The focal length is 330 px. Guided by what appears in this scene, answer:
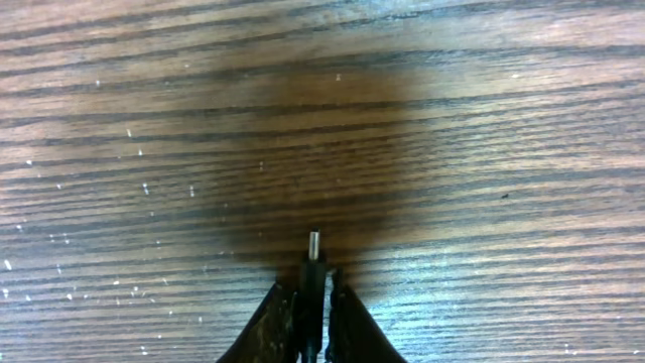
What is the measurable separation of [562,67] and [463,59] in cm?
2.4

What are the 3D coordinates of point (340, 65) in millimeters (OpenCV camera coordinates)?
(5, -28, 79)

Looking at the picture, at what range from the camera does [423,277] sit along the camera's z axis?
9.6 centimetres

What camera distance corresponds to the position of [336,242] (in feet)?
0.307

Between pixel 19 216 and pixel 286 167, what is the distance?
0.080 metres

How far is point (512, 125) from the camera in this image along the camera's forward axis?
0.269 ft

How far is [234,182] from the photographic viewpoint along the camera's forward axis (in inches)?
3.50

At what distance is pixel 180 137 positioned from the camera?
0.280 ft

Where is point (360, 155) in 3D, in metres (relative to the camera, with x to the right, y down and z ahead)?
(0.011, -0.006, 0.085)

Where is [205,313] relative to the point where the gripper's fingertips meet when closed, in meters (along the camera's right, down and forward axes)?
(-0.036, 0.007, 0.008)

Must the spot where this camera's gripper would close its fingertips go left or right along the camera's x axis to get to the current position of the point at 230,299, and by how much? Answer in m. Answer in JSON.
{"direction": "left", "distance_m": 0.028}

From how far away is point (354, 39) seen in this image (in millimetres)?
77

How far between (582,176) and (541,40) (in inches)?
1.47

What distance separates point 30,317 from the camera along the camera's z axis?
0.348ft

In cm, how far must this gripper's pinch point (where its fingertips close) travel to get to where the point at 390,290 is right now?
2.2

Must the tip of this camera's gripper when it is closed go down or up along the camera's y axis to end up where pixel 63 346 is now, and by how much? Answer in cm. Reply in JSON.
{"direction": "down", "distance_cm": 2.1}

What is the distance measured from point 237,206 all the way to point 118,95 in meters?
0.041

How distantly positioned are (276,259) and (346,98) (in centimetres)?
5.0

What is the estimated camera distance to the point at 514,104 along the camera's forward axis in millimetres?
80

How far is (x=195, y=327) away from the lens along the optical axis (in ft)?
0.344

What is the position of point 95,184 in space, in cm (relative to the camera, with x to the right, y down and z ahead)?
(-6.3, 0.1, 9.0)
